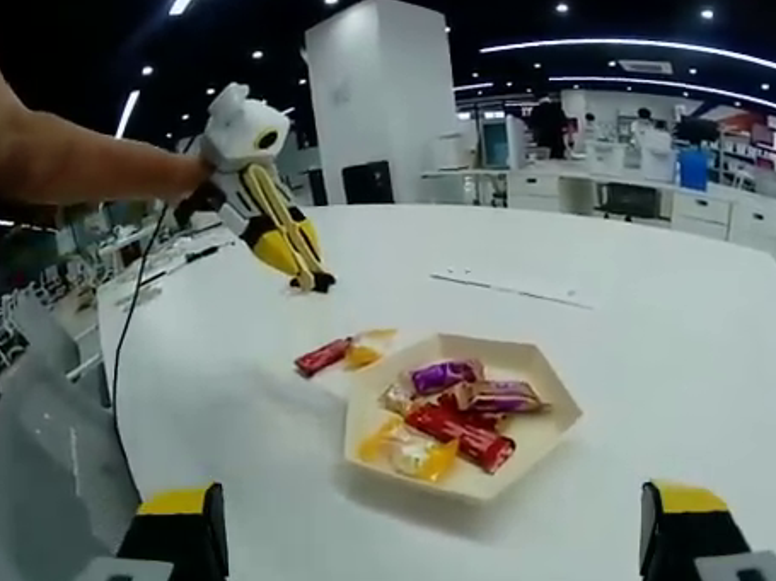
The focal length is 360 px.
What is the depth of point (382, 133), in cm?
272.2
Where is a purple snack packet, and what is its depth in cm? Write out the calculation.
Location: (427, 380)
Edges: (410, 385), (482, 364)
Size in the image = sqrt((482 - 410)^2 + (385 - 364)^2) = 75 px
Physical size: about 7.7 cm
Distance = focal length * physical size / size in the image = 360 * 7.7 / 75 = 37.0 cm
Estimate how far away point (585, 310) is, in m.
0.490
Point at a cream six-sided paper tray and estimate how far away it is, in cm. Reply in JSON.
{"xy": [510, 360], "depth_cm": 37.9}
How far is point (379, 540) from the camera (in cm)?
22.7
